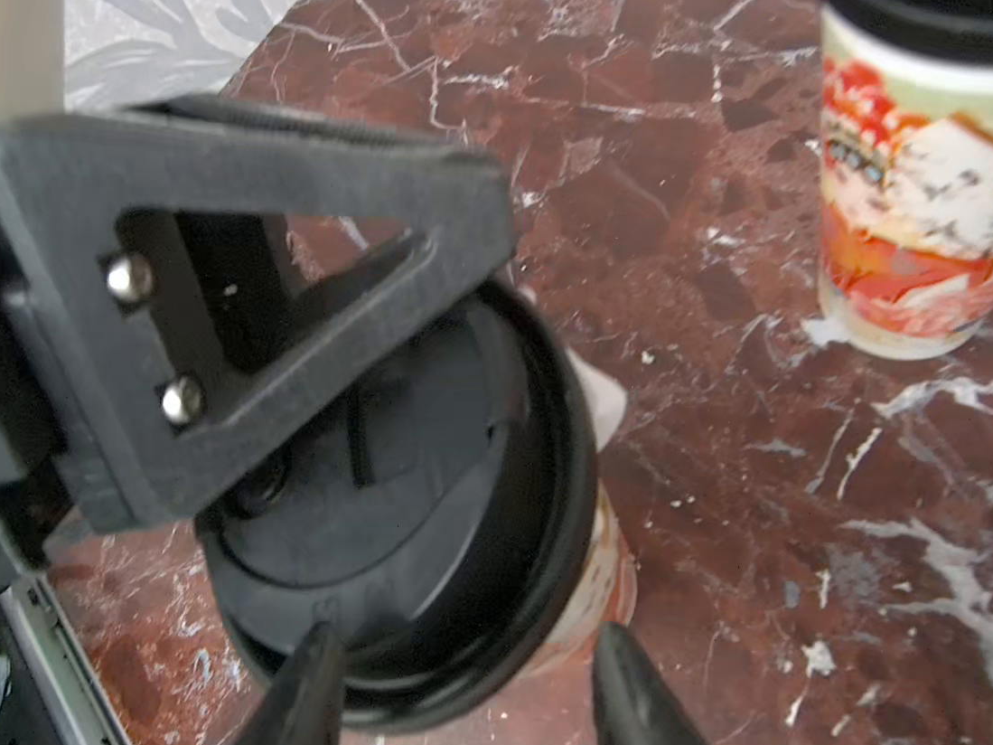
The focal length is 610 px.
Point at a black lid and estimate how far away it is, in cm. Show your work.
Position in the image: (407, 531)
Edge pixels: (267, 675), (582, 400)
Size in the image = √((582 - 267)² + (675 - 400)²) = 418 px
Real size ≈ 7.4 cm
Depth = focal length · real size / size in the image = 610 · 7.4 / 418 = 10.8 cm
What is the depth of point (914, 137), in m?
0.157
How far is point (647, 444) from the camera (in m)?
0.278
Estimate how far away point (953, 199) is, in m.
0.167
